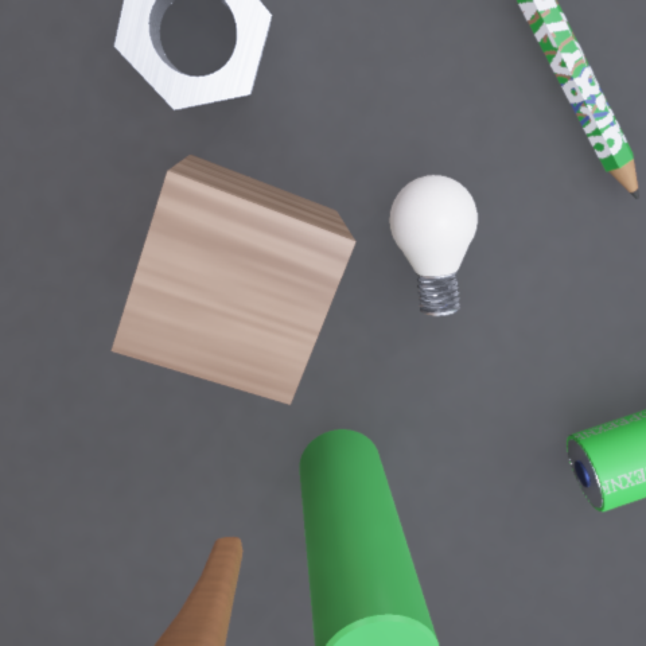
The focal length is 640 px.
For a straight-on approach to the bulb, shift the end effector 1 centimetre left and 3 centimetres up.
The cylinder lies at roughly 15 centimetres from the camera.
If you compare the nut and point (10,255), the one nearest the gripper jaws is the nut.
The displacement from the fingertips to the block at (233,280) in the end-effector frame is 6 centimetres left, 3 centimetres up and 5 centimetres forward.
